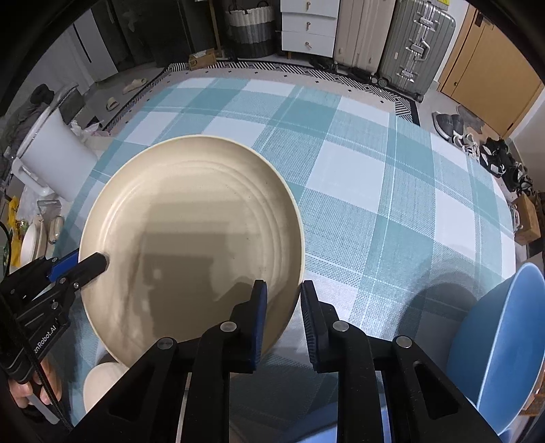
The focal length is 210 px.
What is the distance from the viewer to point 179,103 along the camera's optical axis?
287 millimetres

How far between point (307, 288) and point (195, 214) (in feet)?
0.410

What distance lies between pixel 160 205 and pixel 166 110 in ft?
0.775

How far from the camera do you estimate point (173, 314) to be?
0.143m

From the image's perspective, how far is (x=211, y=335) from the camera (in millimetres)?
68

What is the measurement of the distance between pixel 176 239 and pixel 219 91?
282 mm

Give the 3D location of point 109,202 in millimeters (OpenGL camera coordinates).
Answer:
(-171, 32, -151)

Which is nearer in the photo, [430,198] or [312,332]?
[312,332]

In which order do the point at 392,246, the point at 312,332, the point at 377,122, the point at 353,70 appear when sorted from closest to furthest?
the point at 312,332
the point at 392,246
the point at 377,122
the point at 353,70

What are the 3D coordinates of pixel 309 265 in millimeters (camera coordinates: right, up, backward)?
(24, -29, -189)

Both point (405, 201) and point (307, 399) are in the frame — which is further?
point (405, 201)

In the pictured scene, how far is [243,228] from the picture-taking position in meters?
0.173

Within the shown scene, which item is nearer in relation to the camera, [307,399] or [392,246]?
[307,399]

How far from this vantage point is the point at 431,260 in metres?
0.186

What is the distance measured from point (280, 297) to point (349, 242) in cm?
9.4

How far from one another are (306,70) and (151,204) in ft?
4.946

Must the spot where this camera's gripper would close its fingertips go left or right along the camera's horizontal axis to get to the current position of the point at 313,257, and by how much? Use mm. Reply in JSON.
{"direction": "right", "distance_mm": 27}

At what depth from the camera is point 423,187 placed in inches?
8.59

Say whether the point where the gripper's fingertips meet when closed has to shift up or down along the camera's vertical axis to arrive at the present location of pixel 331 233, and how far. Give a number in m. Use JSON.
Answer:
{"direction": "up", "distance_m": 0.037}

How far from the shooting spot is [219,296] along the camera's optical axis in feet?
0.490

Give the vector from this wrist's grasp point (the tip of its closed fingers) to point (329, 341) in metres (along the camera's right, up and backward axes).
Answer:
(0.016, -0.004, 0.059)

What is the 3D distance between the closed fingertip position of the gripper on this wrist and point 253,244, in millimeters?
54

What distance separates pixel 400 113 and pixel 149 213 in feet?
4.574

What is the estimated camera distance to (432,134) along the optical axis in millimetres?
256

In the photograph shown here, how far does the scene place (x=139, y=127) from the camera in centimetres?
27.2

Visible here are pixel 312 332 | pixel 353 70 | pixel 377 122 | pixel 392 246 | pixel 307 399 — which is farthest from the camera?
pixel 353 70

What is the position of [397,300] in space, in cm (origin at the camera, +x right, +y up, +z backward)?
(11.1, -6.5, -17.4)
